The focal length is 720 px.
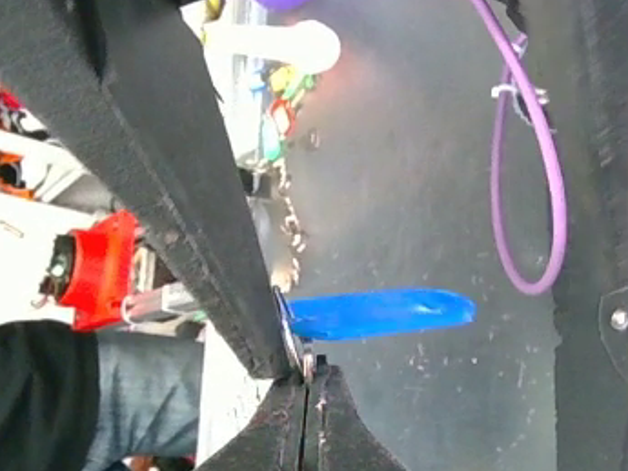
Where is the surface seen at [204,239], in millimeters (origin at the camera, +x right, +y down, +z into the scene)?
(-17, 1, 115)

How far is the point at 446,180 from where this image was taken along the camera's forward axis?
566 millimetres

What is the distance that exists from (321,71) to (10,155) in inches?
65.36

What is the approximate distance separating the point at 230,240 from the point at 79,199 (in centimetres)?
225.6

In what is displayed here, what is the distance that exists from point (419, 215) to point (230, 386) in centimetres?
30.2

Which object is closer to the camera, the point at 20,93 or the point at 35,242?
the point at 20,93

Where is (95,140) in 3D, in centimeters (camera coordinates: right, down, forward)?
(-3.1, -1.3, 10.4)

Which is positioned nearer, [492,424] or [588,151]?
[588,151]

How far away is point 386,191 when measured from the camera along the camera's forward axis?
623mm

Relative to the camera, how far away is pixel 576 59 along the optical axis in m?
0.098

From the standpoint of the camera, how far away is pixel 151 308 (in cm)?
90.1

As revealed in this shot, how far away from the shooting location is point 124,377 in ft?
3.599

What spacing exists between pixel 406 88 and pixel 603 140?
54.4 centimetres

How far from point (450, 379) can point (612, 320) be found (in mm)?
136

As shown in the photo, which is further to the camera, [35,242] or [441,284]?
[35,242]

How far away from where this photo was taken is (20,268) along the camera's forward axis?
0.975 metres

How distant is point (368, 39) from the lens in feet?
2.279

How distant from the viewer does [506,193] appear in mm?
513

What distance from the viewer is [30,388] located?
104.7 cm

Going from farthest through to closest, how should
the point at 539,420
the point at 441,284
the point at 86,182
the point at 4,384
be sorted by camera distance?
the point at 86,182 > the point at 4,384 > the point at 441,284 > the point at 539,420

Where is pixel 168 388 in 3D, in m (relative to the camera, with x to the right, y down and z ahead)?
(-0.226, 0.238, 1.110)

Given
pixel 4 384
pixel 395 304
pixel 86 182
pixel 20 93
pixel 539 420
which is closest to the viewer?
pixel 20 93
